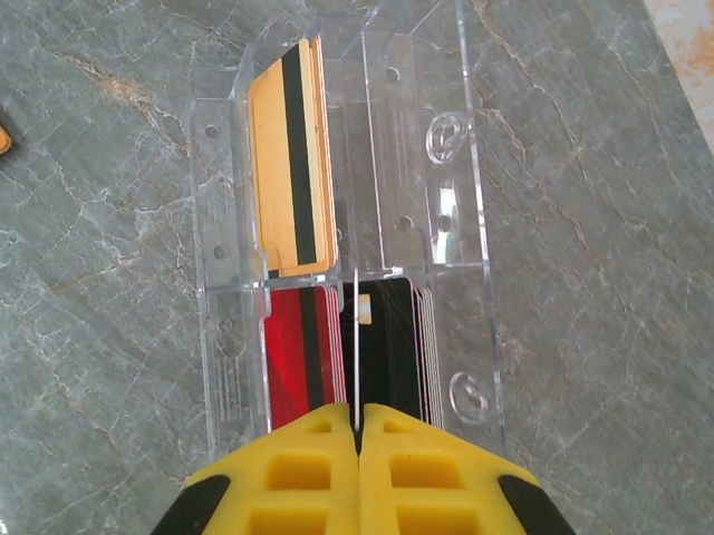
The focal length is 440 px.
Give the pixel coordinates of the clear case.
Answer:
(457, 167)

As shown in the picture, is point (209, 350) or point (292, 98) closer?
point (292, 98)

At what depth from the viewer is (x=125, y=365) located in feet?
0.671

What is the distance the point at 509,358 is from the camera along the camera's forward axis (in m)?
0.258

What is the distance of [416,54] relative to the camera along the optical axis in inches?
10.06

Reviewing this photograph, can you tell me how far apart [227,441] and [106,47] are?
7.99 inches

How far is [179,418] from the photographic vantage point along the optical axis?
0.686ft

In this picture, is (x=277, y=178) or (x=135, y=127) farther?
(x=135, y=127)

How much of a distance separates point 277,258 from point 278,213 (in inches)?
0.73

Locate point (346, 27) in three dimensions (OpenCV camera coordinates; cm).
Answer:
(-0.9, -13.4, 24.5)

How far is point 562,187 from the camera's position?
276mm

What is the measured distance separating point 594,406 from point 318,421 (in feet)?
0.822

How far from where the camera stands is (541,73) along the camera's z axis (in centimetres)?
27.8

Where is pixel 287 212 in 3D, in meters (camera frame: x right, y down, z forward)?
(-0.030, -0.021, 0.175)

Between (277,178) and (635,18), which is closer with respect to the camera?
(277,178)

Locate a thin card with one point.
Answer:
(355,334)

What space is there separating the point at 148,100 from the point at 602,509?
1.148 feet

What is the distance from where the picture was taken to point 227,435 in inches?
8.40

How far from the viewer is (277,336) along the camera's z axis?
0.593 feet
